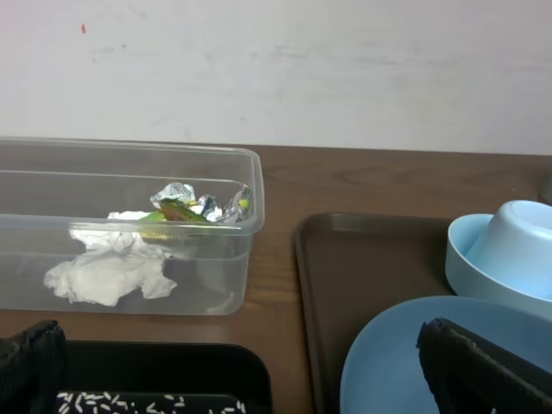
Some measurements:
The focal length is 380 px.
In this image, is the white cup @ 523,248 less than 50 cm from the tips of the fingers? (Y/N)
Y
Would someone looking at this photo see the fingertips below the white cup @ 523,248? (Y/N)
Y
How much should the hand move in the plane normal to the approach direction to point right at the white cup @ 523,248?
right 21.7 cm, down 8.2 cm
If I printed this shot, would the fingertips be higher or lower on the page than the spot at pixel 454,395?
higher
